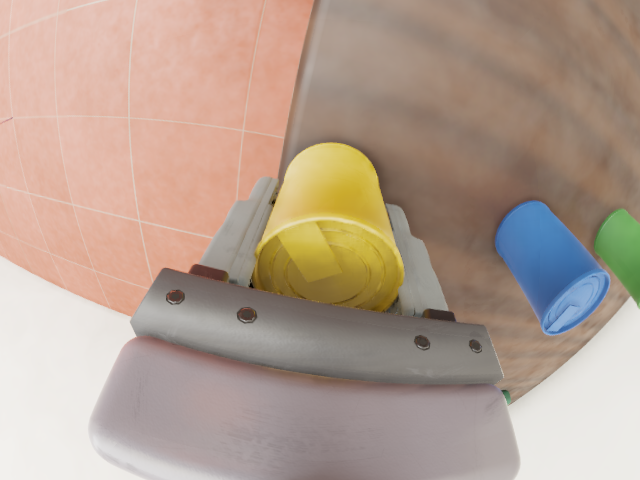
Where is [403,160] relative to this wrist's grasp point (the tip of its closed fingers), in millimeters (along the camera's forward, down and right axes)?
(5, -32, 45)

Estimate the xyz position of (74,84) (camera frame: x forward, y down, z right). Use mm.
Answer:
(743, -669, -1056)

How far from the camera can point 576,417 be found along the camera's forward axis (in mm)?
253

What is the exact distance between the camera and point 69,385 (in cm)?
108.5

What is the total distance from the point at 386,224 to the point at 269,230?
4.2 centimetres

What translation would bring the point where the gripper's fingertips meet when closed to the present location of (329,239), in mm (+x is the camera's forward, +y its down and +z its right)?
(-60, 15, -1)

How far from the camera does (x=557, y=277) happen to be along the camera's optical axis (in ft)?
0.384

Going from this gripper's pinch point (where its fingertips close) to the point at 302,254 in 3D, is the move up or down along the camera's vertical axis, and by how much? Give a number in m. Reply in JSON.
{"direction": "down", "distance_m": 0.020}

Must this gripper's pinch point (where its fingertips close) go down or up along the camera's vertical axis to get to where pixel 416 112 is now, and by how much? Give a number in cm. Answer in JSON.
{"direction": "up", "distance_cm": 5.6}

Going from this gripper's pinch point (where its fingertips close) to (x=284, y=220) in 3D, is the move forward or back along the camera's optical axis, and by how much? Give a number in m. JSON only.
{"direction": "back", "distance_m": 0.062}

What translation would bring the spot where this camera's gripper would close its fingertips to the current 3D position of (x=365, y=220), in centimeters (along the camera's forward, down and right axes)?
(-6.4, 0.9, 1.0)

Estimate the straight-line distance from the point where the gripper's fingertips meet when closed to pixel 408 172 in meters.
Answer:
0.057

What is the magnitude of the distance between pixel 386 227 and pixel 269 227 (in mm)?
41

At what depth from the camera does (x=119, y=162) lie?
0.972 m

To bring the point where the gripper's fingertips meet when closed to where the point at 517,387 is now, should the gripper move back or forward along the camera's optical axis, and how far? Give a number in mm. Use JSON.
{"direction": "forward", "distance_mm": 208}

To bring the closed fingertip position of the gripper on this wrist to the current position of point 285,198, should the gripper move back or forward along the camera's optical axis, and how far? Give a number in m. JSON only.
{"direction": "back", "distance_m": 0.045}

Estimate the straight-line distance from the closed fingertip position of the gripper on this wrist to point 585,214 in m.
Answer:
0.225

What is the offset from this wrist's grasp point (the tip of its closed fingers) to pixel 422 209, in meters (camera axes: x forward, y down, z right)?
(0.023, -0.005, 0.063)

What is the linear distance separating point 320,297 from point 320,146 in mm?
81

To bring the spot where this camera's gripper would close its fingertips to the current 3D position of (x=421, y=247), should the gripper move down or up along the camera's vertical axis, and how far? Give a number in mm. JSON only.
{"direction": "down", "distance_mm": 18}
